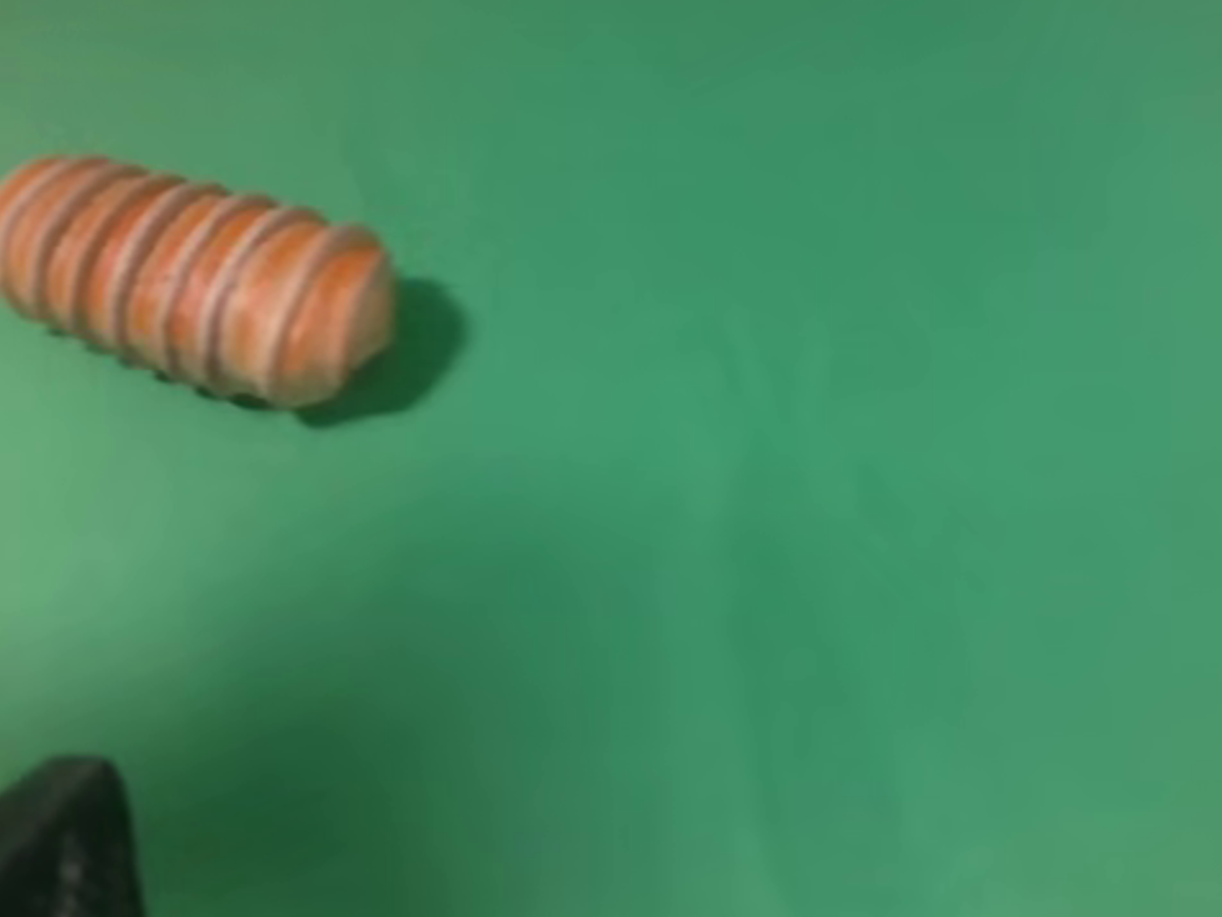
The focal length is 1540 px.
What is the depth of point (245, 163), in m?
0.545
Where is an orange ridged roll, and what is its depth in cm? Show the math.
Location: (178, 281)
Edge pixels: (158, 373), (202, 183)
Size in pixels = √((202 - 158)² + (373 - 183)²) = 195 px
Real size ≈ 6.0 cm
Distance = focal length · real size / size in pixels = 1540 · 6.0 / 195 = 47.4 cm
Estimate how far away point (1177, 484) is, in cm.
41.3
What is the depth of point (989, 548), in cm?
40.6
